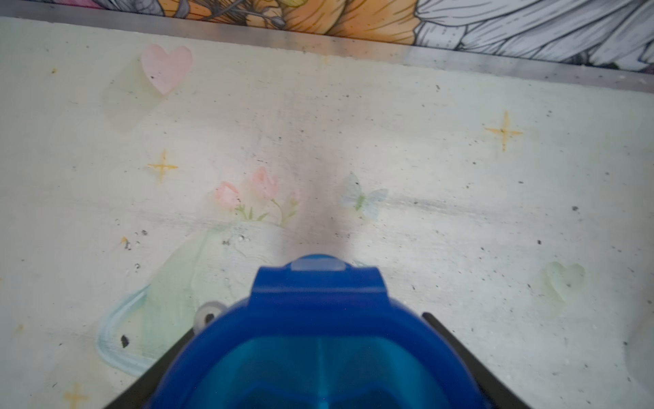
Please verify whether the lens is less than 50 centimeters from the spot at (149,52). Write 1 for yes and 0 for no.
1
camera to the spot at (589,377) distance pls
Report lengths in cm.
It's roughly 20.5 centimeters from the lens.
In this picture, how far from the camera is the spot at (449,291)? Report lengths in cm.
Somewhere near 21.2 centimeters.
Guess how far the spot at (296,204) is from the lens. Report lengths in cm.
It's 21.9 centimeters away.
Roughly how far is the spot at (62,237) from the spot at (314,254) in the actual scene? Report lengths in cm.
That's roughly 24.4 centimeters.
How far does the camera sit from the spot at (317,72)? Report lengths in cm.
Roughly 22.6 centimeters.
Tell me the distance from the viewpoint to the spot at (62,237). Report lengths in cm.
Roughly 22.1 centimeters from the viewpoint.
